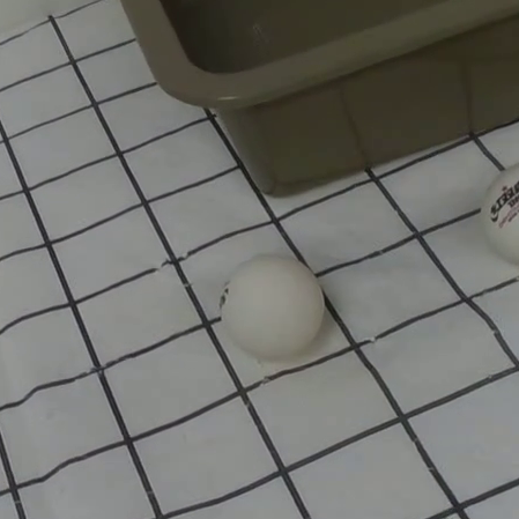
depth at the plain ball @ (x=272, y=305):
0.384 m
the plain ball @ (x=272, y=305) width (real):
0.039 m
